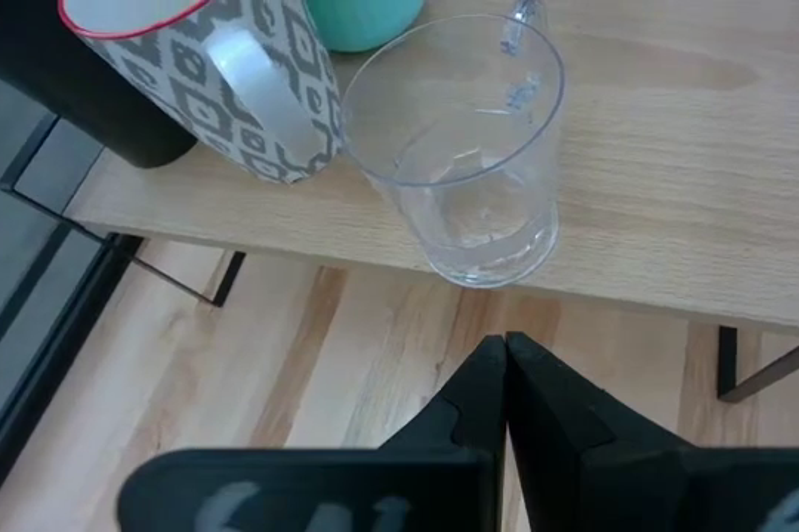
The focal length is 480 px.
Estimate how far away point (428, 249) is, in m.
0.219
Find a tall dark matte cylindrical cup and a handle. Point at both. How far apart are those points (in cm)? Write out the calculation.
Tall dark matte cylindrical cup: pixel (33, 53), depth ≈ 20.9 cm
Handle: pixel (250, 73), depth ≈ 16.7 cm
Difference in the image plane ≈ 11.7 cm
Depth difference = 20.9 - 16.7 = 4.2 cm
Total distance = sqrt(difference in the image plane^2 + depth difference^2) = sqrt(11.7^2 + 4.2^2) = 12.4 cm
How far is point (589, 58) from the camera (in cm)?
25.6
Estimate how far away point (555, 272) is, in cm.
21.2
